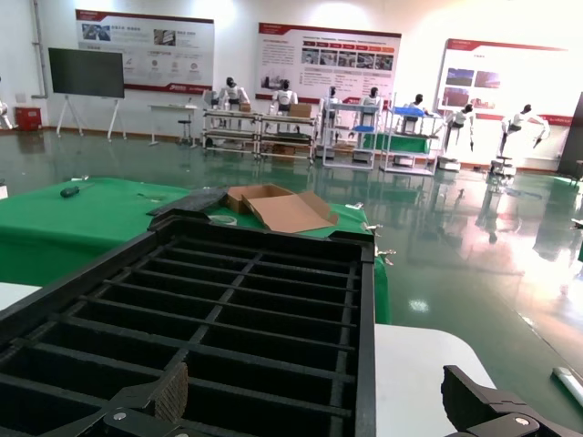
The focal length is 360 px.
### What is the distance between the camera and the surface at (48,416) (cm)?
26.3

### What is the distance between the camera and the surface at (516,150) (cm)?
639.4

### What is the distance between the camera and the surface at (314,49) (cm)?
681.5

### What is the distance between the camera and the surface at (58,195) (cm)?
123.8

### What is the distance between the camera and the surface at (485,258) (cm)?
327.5

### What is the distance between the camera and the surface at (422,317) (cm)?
228.4

